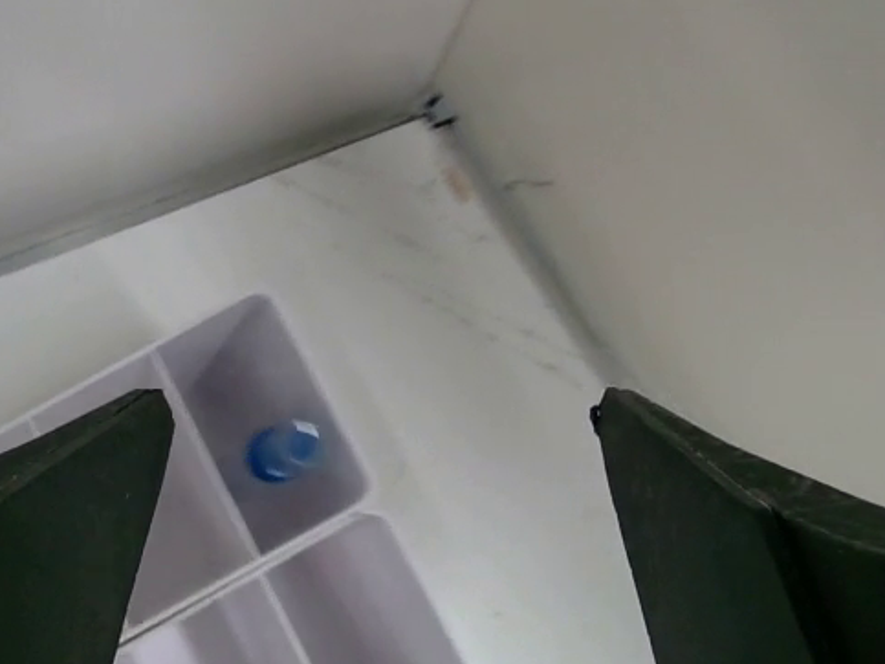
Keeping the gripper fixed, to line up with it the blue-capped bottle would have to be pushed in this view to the right.
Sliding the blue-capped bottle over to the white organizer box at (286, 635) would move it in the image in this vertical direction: down.
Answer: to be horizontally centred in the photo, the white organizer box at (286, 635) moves right.
